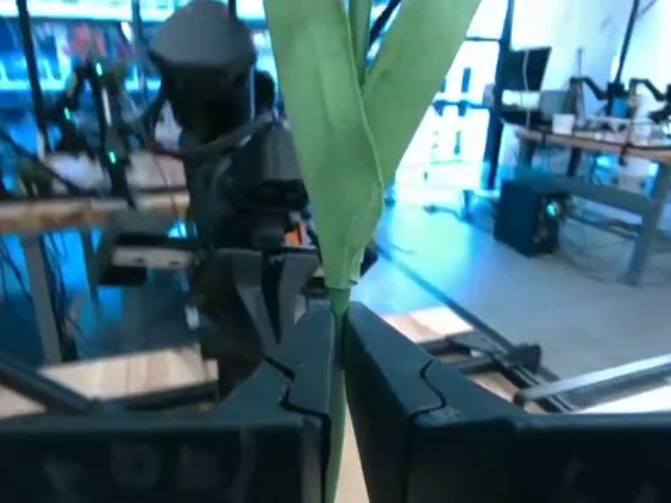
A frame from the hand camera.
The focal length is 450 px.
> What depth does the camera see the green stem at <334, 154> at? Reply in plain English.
It's 0.10 meters away.
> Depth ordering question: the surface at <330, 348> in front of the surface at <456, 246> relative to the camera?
yes
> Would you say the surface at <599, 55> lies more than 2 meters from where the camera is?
yes
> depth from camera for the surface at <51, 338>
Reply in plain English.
Looks like 1.40 meters.
